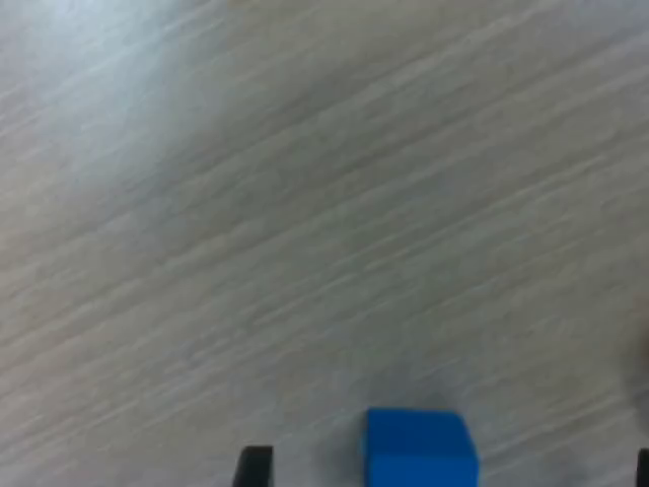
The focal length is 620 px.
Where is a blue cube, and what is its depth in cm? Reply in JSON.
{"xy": [416, 448], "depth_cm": 15.0}
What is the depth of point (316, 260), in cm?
16.6
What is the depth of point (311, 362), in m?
0.171
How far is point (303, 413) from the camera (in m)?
0.174
